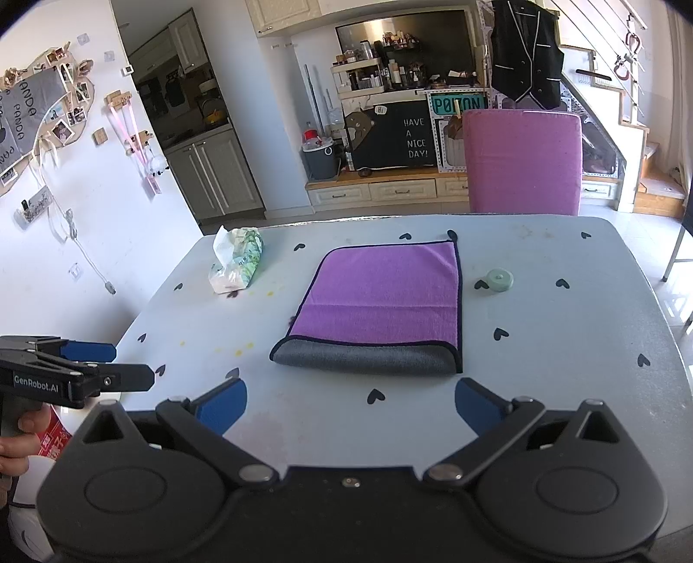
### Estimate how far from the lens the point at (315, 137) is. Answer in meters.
2.303 meters

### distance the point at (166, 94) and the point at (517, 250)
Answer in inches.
140.7 inches

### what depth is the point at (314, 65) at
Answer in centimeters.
210.9 centimeters

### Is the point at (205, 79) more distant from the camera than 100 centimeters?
Yes

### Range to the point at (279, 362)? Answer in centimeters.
52.2 centimeters

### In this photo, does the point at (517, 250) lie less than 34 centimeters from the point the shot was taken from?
No

